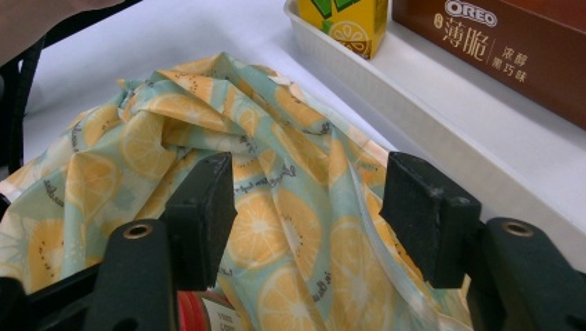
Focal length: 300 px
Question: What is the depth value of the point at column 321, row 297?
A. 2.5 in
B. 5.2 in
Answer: B. 5.2 in

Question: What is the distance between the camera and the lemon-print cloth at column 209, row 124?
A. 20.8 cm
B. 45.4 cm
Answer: A. 20.8 cm

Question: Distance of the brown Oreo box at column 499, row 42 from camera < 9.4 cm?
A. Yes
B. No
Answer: B. No

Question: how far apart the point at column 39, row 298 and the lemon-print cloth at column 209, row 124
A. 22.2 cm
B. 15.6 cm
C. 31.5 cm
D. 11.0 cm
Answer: B. 15.6 cm

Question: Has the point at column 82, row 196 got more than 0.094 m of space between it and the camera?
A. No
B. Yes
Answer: B. Yes

